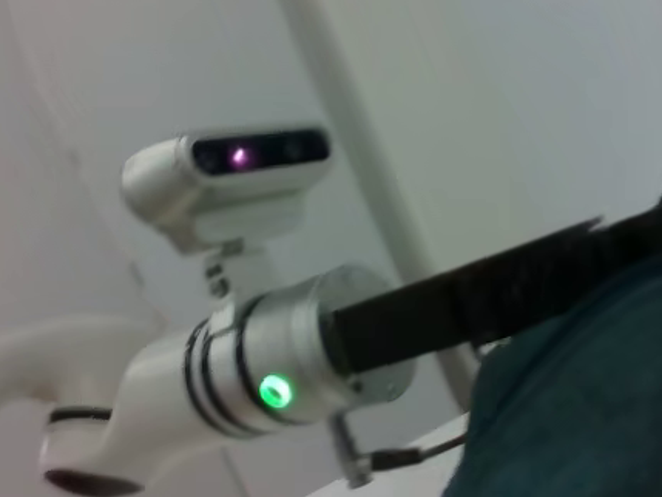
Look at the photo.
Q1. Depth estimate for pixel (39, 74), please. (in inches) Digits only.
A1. 48.0

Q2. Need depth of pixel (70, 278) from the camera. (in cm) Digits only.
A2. 122.3

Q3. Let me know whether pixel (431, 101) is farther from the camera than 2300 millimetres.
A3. no

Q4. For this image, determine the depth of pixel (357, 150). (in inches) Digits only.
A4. 46.8

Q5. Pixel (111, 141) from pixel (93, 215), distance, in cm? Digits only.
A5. 9.7

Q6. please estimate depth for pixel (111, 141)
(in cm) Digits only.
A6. 120.1

